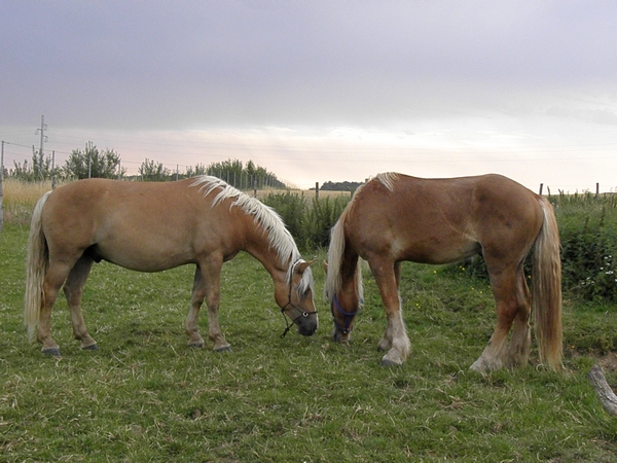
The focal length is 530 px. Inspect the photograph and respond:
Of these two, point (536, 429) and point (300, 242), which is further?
point (300, 242)

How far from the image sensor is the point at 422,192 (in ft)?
19.1

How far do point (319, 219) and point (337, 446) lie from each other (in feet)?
35.0

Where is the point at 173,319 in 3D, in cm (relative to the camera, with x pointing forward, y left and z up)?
(759, 192, -125)

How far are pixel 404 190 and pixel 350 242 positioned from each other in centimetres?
86

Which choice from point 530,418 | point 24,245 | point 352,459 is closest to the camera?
point 352,459

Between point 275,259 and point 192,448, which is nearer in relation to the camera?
point 192,448

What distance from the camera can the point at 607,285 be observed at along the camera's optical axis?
318 inches

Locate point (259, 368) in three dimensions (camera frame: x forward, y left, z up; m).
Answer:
(5.16, 0.47, -1.33)

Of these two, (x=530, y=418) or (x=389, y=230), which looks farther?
(x=389, y=230)

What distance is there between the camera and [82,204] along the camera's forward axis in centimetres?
586

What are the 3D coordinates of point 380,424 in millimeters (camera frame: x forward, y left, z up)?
(3928, -534, -1420)

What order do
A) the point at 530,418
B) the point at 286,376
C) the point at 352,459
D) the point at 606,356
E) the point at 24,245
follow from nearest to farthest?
the point at 352,459, the point at 530,418, the point at 286,376, the point at 606,356, the point at 24,245

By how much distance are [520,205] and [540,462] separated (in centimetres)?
259

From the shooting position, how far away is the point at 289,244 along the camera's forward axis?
6.33 metres

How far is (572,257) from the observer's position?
877 cm

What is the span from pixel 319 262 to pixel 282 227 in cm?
583

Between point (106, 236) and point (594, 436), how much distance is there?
4.94 metres

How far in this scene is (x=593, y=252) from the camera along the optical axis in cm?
849

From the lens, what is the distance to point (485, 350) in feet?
17.8

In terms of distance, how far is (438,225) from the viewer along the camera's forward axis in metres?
5.64

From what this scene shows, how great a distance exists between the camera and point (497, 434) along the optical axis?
3.85m

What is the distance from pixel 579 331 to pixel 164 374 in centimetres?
503
